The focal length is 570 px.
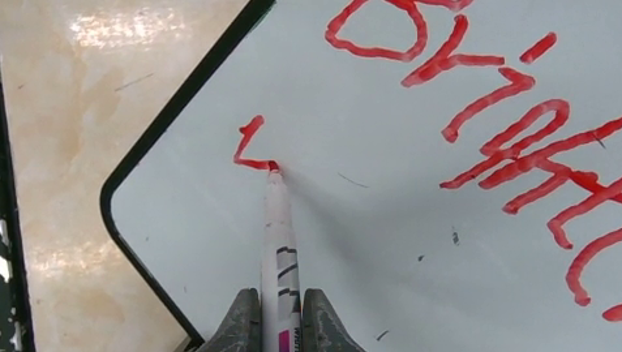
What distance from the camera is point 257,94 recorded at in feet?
0.58

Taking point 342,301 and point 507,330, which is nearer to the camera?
point 507,330

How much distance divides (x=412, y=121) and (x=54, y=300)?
0.19 m

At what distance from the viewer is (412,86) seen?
0.503 ft

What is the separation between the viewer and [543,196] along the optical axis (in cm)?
14.7

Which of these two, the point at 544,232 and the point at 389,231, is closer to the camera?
the point at 544,232

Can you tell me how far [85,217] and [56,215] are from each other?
13 mm

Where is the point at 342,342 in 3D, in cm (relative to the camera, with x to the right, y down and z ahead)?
(0.6, 3.0, 10.0)

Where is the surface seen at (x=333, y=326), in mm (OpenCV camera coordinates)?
(4, 30, 109)

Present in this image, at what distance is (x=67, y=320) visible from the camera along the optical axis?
0.25 m

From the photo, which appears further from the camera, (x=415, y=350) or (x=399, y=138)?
(x=415, y=350)

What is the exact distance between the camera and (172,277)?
0.756 ft

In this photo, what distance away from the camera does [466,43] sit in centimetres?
14.3

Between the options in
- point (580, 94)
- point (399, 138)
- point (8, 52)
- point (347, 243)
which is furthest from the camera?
point (8, 52)

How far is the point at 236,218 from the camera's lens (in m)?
0.20

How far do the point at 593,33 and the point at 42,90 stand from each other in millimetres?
234

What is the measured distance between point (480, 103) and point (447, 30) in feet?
0.07

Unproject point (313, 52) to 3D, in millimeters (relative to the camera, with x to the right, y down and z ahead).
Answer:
(1, -35, 163)

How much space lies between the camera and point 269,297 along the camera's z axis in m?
0.13

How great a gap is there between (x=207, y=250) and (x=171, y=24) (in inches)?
5.01

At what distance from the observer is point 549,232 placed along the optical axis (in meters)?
0.15

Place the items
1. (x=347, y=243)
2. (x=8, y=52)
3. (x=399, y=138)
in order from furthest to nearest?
(x=8, y=52) → (x=347, y=243) → (x=399, y=138)

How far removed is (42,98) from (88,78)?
2.3 centimetres
